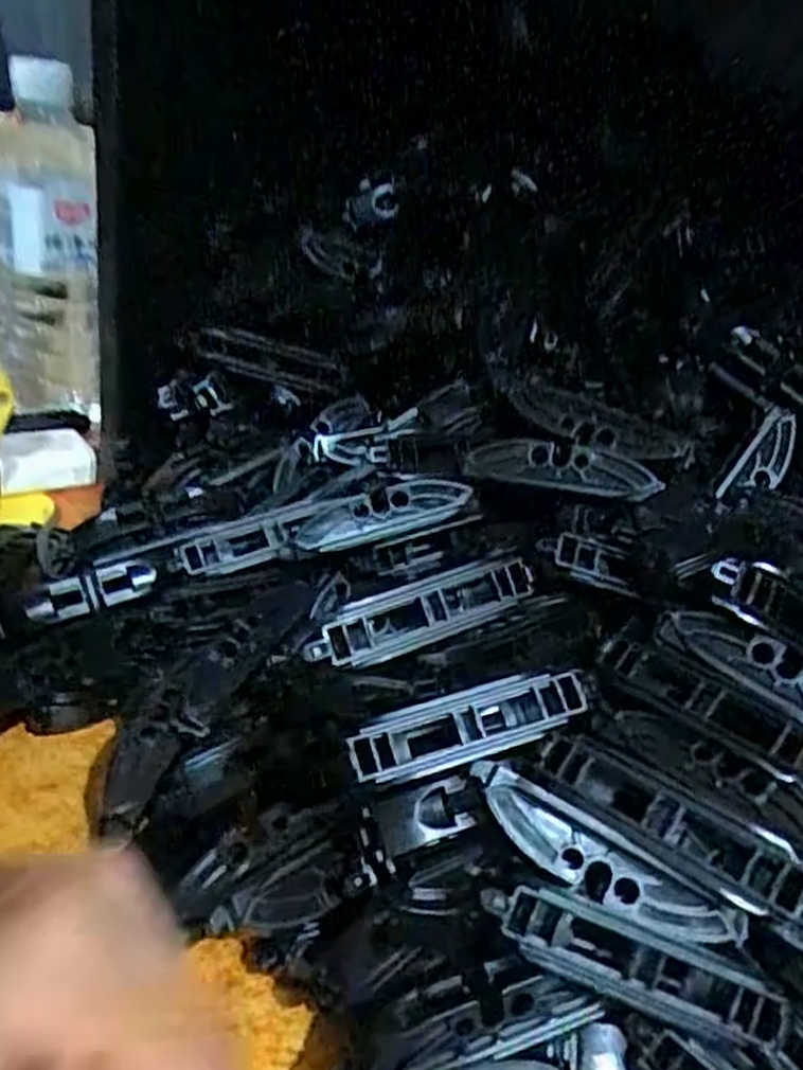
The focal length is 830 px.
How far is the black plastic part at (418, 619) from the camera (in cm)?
26.6
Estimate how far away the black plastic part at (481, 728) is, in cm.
24.6
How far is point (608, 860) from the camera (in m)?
0.223
